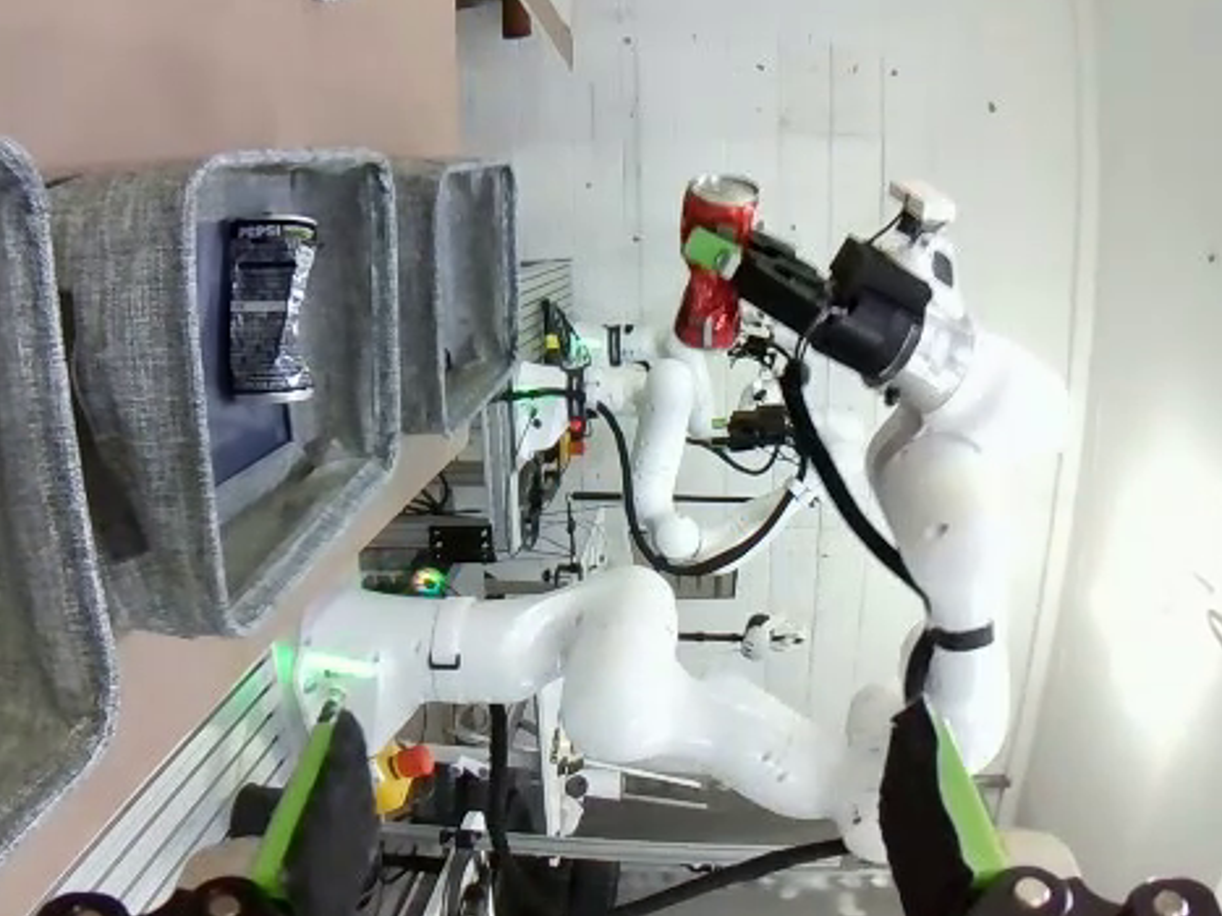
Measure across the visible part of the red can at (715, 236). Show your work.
Actual size ≈ 12.3 cm
Edges: (699, 345), (724, 177)
Apparent size = √((724 - 699)² + (345 - 177)²) = 170 px
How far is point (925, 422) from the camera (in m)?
0.687
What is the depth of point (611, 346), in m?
2.259
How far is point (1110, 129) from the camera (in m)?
2.704
